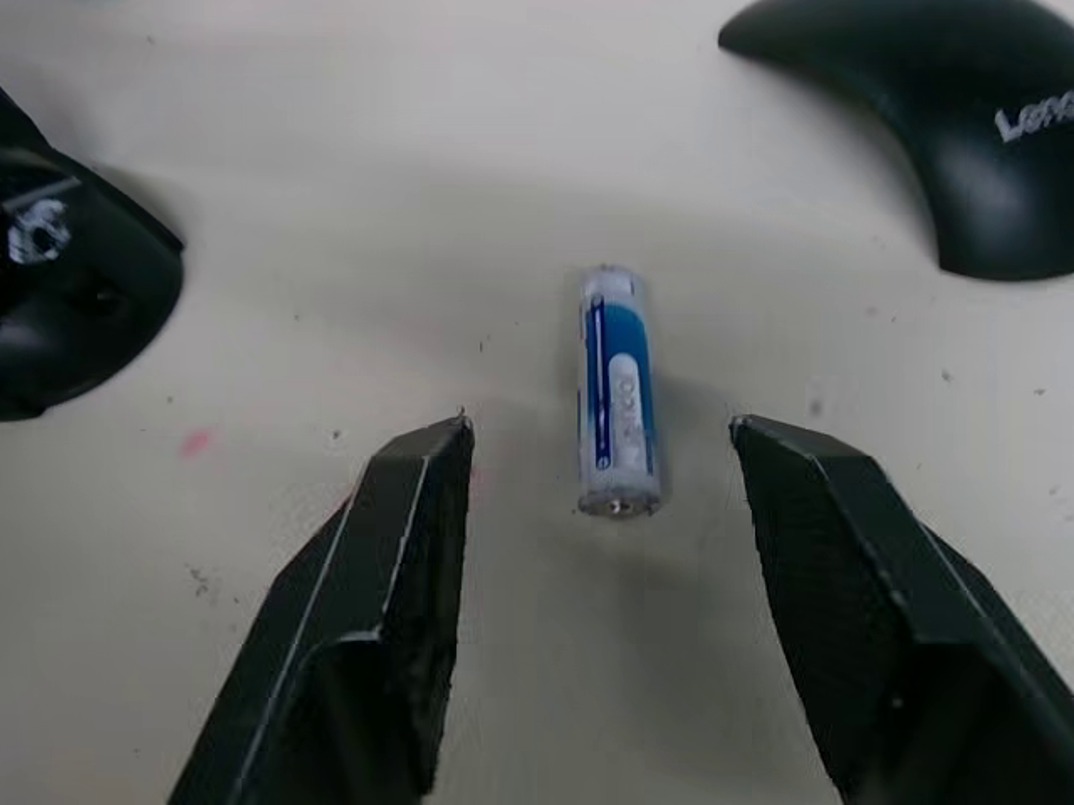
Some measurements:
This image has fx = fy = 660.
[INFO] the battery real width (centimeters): 1.3
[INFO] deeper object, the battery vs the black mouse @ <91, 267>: black mouse
